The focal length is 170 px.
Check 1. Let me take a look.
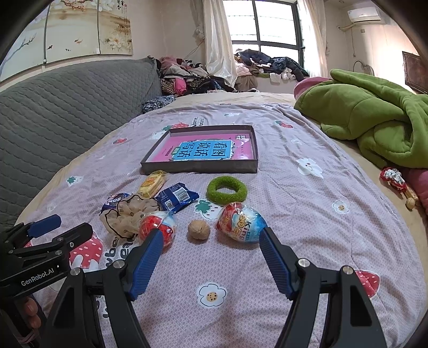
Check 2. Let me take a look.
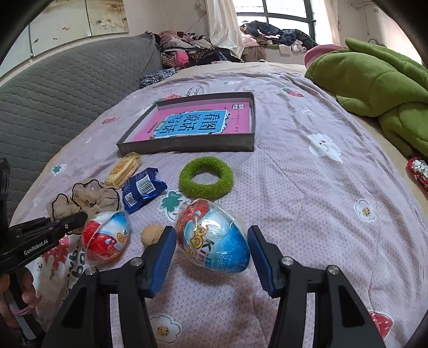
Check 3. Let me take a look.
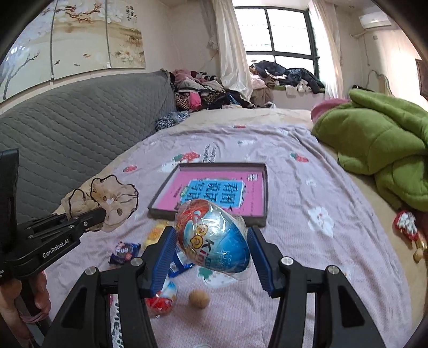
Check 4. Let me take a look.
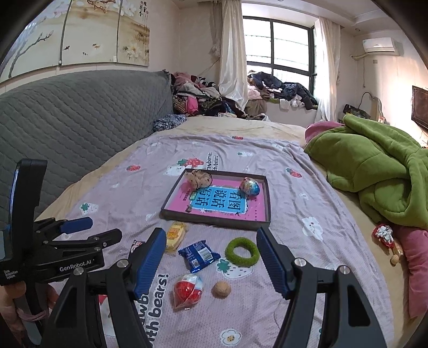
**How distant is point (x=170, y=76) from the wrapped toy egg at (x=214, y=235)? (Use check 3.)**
82.0 inches.

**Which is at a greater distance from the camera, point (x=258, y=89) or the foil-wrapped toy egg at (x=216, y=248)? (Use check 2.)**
Point (x=258, y=89).

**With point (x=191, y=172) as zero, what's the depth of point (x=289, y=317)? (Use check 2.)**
-7.7 inches.

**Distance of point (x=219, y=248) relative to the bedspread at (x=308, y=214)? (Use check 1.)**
6.3 inches.

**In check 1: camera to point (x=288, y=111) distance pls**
26.2 inches.

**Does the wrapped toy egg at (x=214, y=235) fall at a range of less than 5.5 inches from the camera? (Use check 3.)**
Yes.

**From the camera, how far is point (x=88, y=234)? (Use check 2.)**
5.0 inches.

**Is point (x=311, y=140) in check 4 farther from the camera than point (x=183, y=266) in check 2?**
Yes.

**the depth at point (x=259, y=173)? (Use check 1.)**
14.4 inches.

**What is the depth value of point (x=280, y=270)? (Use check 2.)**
2.6 inches.

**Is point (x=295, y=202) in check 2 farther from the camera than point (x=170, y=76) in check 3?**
No.

